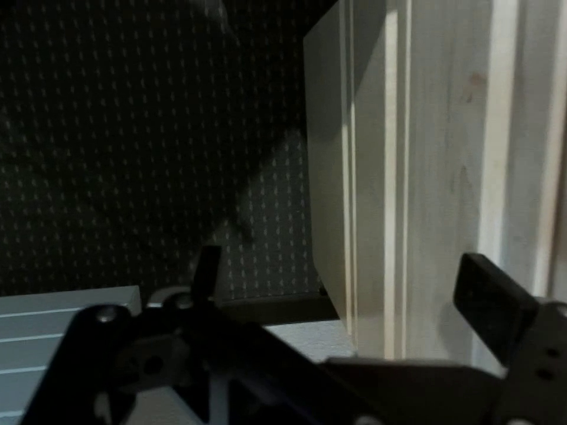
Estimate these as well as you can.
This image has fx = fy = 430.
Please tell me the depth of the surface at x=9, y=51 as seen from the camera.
Around 75 centimeters.
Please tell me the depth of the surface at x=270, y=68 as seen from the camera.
Around 79 centimeters.
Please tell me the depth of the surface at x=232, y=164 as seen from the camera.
Around 83 centimeters.
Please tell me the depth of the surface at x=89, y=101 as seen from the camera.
Around 78 centimeters.
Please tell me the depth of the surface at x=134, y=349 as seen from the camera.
Around 11 centimeters.
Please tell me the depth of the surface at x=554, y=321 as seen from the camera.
Around 12 centimeters.
